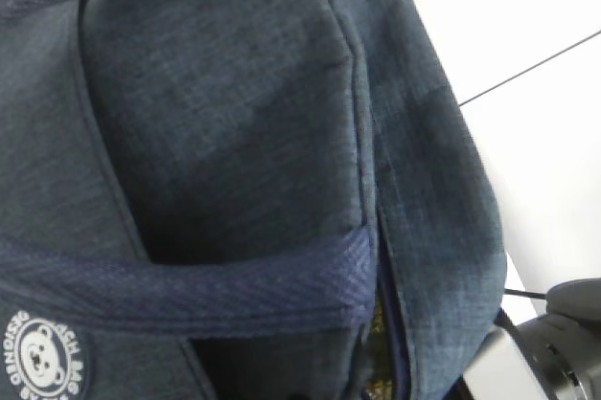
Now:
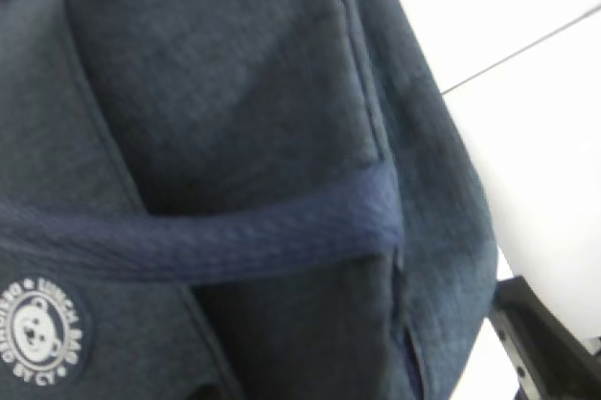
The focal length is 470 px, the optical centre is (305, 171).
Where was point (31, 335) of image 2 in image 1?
[36, 360]
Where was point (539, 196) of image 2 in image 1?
[548, 220]
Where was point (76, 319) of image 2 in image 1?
[77, 350]
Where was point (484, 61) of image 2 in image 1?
[494, 83]
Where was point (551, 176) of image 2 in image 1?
[561, 200]
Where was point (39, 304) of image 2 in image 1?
[44, 332]
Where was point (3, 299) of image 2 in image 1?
[12, 323]
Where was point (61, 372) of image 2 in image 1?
out of view
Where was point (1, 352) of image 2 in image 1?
[9, 374]
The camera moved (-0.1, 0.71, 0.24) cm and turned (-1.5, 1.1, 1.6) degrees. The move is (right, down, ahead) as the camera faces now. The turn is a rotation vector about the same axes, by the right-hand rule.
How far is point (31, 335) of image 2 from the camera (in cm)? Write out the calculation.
In image 1: (36, 360)
Lens distortion: small
With the camera's turn undone = (36, 360) rotated by (1.5, -1.1, -1.6) degrees = (32, 355)
Shift in y = 355 - 335 = 20 px
Pixels from centre = 355 - 171 = 184 px
Depth = (focal length · move down - pixels from centre · move ahead) / shift = (470 · 0.71 - 184 · 0.24) / 20 = (333.7 - 44.16) / 20 = 289.54 / 20 = 14.5 cm
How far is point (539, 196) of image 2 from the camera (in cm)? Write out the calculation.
In image 1: (548, 220)
Lens distortion: small
With the camera's turn undone = (548, 220) rotated by (1.5, -1.1, -1.6) degrees = (537, 201)
Shift in y = 201 - 196 = 5 px, too small to triangulate
Depth ≈ 72.5 cm
